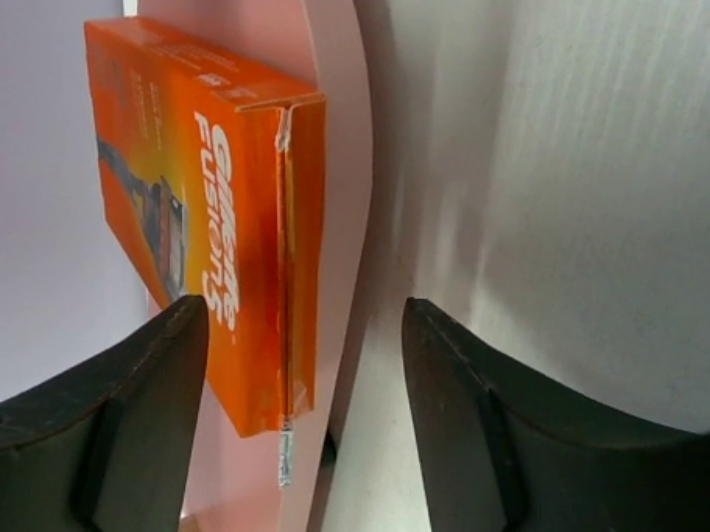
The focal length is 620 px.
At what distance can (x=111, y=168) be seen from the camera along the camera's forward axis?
0.870ft

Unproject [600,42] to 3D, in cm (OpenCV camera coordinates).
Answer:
(4.7, -4.3, 11.7)

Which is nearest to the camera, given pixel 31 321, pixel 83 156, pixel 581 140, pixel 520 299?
pixel 581 140

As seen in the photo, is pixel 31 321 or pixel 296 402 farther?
pixel 31 321

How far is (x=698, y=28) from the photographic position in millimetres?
103

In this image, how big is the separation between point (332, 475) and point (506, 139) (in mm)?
172

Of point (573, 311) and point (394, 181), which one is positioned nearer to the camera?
point (573, 311)

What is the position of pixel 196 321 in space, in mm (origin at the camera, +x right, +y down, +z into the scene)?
(-36, 12, 137)

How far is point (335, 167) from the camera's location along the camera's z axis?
156 millimetres

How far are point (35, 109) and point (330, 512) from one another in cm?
33.0

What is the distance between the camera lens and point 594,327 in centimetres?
13.4

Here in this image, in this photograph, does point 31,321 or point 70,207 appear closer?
point 70,207

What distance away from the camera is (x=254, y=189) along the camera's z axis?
0.468 ft

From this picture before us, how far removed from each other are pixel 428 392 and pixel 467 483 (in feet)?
0.096

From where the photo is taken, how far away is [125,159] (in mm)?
237

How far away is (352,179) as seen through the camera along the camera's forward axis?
6.40 inches

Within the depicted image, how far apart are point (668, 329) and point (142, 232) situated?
186 millimetres

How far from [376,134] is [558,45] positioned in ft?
0.225

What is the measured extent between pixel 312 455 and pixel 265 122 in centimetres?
14.1

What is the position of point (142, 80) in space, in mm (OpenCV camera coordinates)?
(-70, -61, 192)

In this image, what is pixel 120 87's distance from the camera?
0.219 metres

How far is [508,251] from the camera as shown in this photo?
150 mm

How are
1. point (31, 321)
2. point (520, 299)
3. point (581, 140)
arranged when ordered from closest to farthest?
point (581, 140)
point (520, 299)
point (31, 321)
